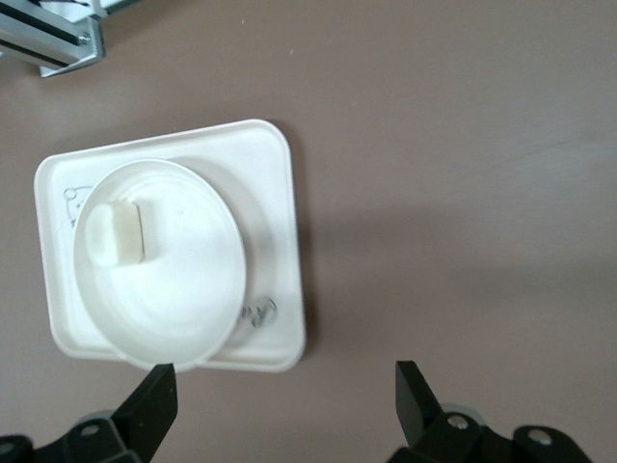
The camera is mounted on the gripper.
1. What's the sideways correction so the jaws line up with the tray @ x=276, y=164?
left by 1.7 centimetres
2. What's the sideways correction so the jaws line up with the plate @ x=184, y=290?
left by 11.0 centimetres
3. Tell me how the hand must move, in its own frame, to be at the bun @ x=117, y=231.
left by 17.9 centimetres / up by 3.7 centimetres / forward by 21.1 centimetres
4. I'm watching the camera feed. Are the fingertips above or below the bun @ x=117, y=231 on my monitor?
below
